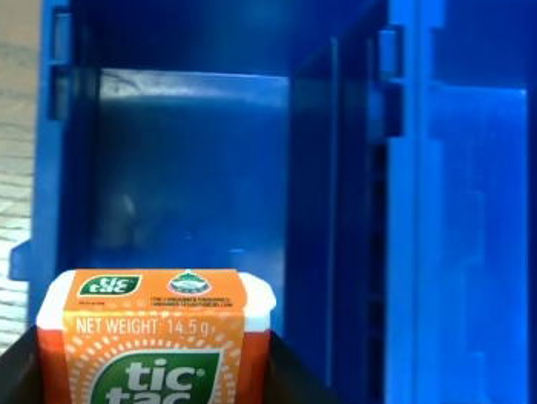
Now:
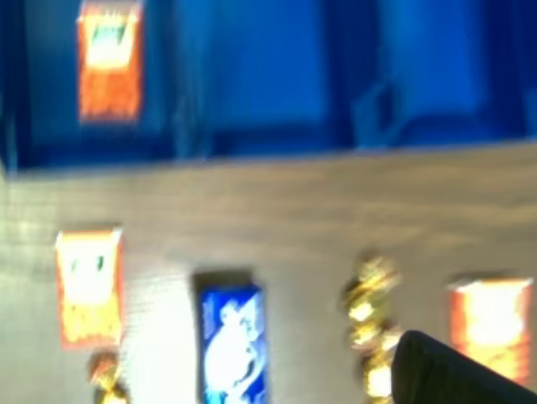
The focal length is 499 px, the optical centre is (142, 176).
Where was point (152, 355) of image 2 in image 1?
out of view
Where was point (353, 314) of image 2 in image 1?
out of view
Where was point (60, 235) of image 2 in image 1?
out of view
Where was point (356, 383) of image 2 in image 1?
out of view
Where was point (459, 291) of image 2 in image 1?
out of view
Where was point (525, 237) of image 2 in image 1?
out of view
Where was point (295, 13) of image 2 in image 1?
[488, 267]
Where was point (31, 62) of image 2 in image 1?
hidden
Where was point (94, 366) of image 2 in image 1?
out of view
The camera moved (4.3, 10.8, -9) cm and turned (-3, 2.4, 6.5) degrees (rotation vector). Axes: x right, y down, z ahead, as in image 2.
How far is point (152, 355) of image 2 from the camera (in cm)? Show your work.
Match in image 1: out of view, so can't triangulate
Estimated depth ≈ 29.4 cm
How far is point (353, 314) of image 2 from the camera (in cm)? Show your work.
Match in image 1: out of view, so can't triangulate
Estimated depth ≈ 30.0 cm
